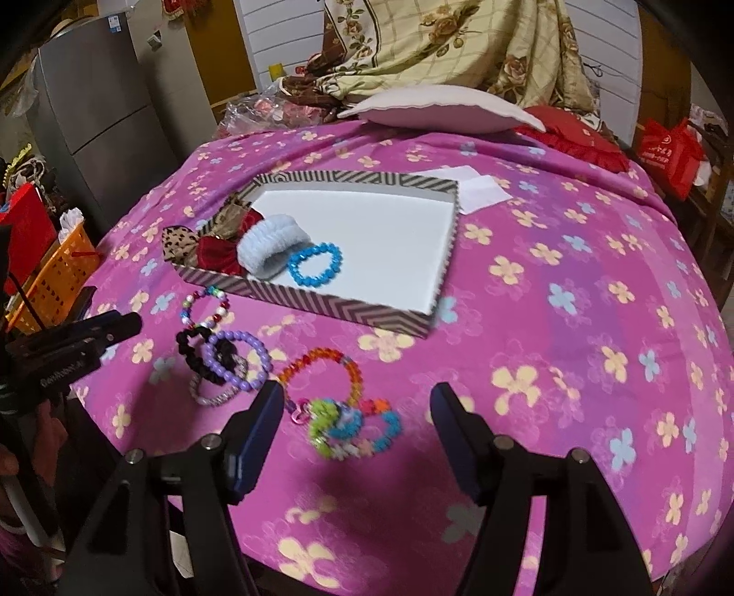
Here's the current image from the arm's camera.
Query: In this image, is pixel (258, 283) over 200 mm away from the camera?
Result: yes
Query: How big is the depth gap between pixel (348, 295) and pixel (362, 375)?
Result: approx. 52 mm
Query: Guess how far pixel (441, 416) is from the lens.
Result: approx. 98 mm
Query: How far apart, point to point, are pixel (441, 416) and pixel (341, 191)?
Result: approx. 386 mm
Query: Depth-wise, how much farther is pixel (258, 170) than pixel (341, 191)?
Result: approx. 89 mm
